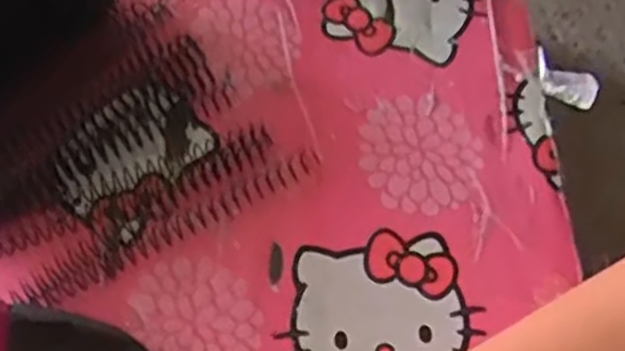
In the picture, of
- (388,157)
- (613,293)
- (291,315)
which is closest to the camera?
(613,293)

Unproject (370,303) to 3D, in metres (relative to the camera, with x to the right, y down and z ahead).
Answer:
(0.026, 0.059, 0.380)

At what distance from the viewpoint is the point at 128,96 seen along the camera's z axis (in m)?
0.418

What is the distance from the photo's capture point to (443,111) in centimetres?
42.8

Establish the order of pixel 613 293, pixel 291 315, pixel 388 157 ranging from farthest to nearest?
pixel 388 157
pixel 291 315
pixel 613 293

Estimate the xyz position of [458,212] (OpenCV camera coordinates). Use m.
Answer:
(0.071, 0.018, 0.405)

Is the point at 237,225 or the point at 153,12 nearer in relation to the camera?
the point at 237,225

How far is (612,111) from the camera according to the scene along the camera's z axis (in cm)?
140.9

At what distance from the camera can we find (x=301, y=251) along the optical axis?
1.274 feet

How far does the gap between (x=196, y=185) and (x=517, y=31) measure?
0.647ft

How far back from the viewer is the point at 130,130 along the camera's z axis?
0.409m

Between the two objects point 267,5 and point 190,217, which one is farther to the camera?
point 267,5

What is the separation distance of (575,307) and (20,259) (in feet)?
0.805

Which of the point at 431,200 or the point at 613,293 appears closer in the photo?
the point at 613,293

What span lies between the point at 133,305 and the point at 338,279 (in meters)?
0.096

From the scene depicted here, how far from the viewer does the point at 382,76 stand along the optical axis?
43.9 cm

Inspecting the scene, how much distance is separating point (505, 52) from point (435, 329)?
16.2 cm

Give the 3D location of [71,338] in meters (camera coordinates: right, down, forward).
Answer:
(-0.102, 0.069, 0.338)

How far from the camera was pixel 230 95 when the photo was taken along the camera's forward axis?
42.6 centimetres

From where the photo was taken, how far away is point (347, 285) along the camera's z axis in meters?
0.383

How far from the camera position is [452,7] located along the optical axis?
0.464 metres

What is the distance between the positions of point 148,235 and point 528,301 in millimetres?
180

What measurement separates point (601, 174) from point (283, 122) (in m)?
1.112
